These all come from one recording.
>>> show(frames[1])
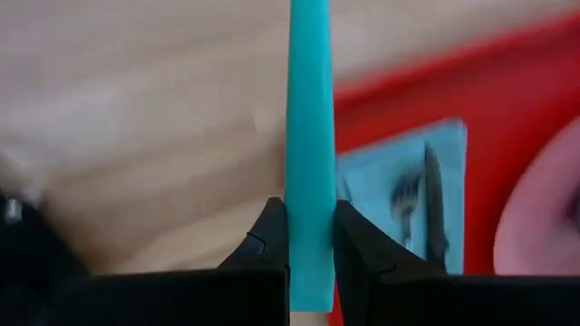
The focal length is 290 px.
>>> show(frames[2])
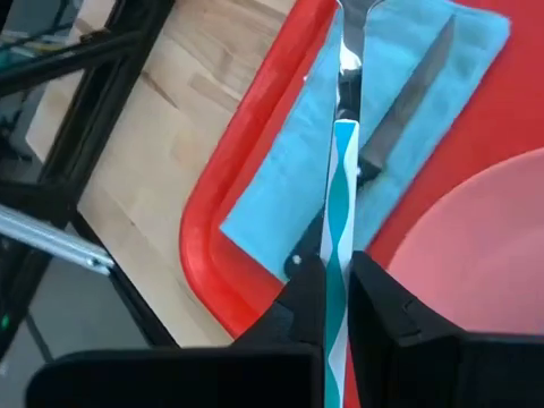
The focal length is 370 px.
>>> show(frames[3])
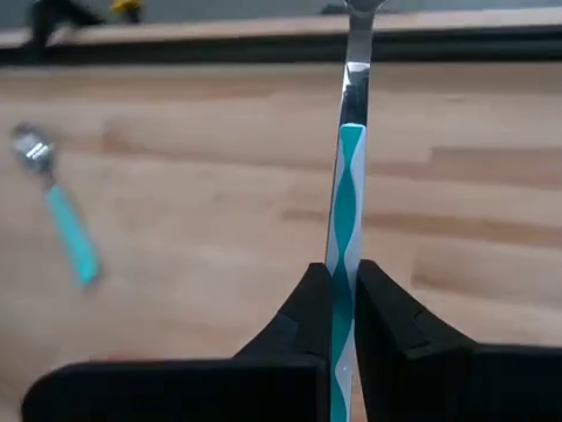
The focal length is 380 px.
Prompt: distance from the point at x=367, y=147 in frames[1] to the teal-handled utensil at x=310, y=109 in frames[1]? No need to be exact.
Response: Around 155 mm

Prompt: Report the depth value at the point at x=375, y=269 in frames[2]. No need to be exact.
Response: Around 90 mm

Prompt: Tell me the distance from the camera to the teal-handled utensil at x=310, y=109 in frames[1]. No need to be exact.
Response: Around 97 mm

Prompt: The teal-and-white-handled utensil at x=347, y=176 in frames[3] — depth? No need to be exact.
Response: Around 100 mm

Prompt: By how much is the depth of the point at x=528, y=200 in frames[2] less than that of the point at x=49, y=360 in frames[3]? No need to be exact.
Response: 207 mm

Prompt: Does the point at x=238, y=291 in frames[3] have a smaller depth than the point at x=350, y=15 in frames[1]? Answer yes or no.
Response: No

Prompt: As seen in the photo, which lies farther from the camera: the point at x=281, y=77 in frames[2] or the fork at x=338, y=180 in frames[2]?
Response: The point at x=281, y=77 in frames[2]

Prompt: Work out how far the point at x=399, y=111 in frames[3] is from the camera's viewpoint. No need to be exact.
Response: Around 311 mm

